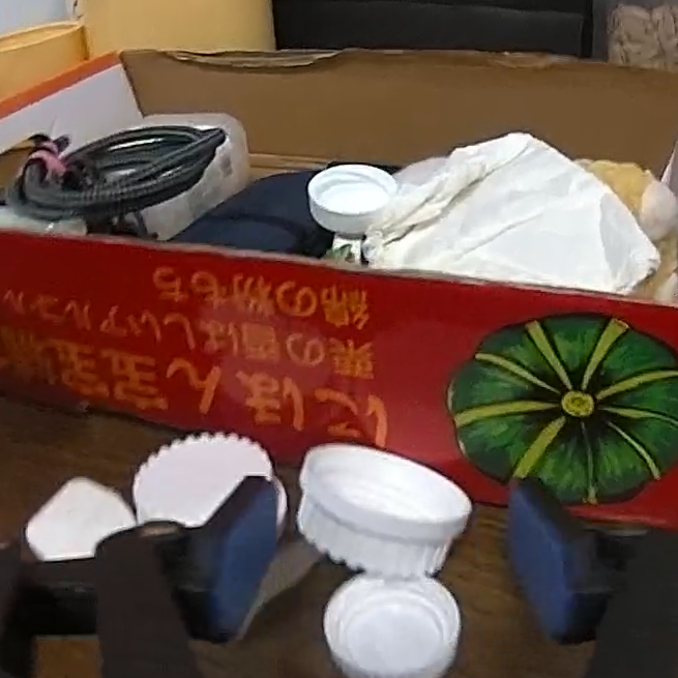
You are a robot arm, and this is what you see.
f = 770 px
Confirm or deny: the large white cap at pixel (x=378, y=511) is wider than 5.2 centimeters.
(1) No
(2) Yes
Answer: 1
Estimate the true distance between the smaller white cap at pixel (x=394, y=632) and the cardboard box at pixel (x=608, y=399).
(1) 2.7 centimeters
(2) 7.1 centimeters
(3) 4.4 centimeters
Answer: 2
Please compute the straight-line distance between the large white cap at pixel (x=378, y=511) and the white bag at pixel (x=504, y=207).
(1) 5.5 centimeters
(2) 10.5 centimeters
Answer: 2
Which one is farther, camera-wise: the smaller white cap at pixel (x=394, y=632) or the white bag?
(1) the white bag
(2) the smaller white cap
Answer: 1
